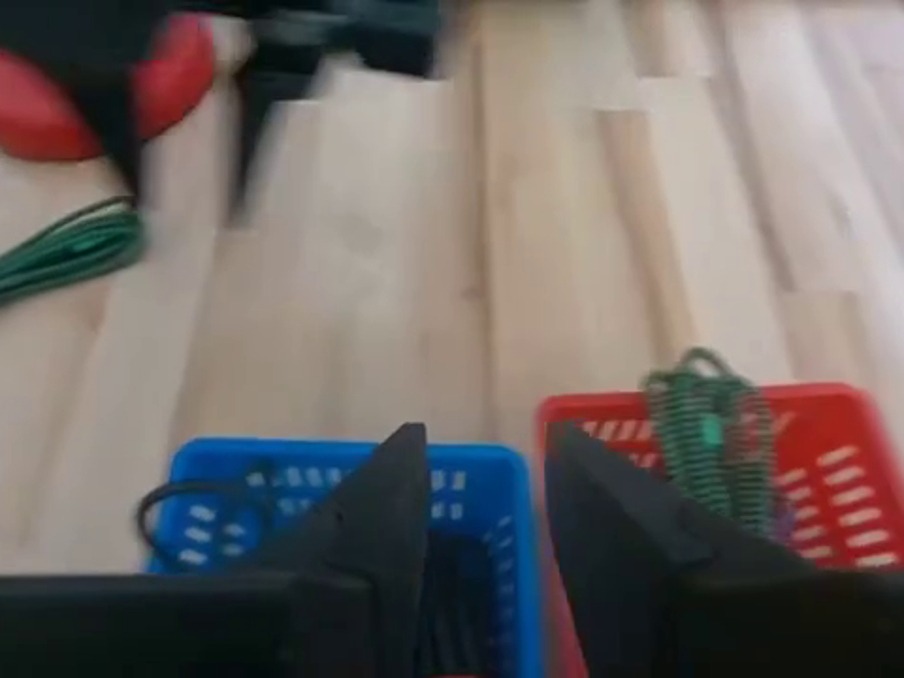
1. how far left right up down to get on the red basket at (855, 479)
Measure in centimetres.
13.0 centimeters right; 5.8 centimeters down
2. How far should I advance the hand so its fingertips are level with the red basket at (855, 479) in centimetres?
7.8 centimeters
